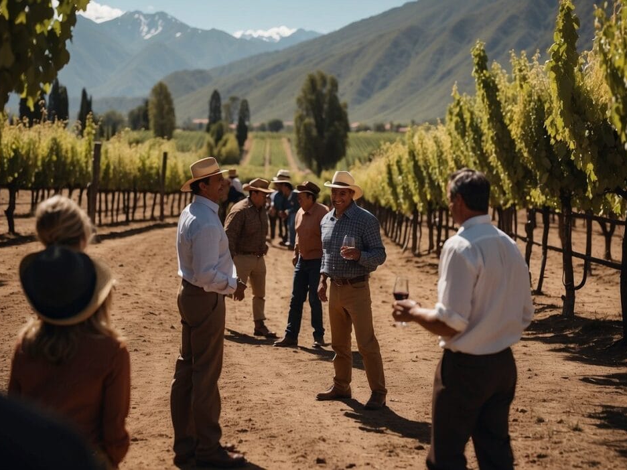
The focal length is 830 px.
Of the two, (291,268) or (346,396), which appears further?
(291,268)

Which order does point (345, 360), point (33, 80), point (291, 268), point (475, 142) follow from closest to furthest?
1. point (33, 80)
2. point (345, 360)
3. point (475, 142)
4. point (291, 268)

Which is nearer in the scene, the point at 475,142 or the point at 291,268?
the point at 475,142

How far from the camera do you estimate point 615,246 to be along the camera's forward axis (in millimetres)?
25113

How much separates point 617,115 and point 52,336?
416 cm

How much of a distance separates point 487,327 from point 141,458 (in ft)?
9.48

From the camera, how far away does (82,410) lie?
10.4ft

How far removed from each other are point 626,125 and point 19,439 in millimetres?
5384

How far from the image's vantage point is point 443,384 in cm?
400

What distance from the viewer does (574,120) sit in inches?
386

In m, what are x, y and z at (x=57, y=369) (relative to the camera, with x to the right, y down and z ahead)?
(-0.97, 0.51, 3.12)

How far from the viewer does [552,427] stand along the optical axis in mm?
6543

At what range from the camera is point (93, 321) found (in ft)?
10.4

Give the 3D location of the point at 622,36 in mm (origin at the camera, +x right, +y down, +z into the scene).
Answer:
(2200, -1413, 5910)

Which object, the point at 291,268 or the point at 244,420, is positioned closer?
the point at 244,420

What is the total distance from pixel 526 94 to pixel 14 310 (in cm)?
844

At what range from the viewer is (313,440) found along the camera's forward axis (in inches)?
245

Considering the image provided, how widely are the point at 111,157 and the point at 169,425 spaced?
28.9 metres

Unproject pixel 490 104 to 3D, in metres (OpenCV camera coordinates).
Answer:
(3.16, -2.33, 14.81)

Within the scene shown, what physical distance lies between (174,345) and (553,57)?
588cm

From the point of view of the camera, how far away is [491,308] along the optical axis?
398 centimetres

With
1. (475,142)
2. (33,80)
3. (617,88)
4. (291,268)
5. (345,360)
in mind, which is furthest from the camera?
(291,268)

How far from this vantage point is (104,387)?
322cm
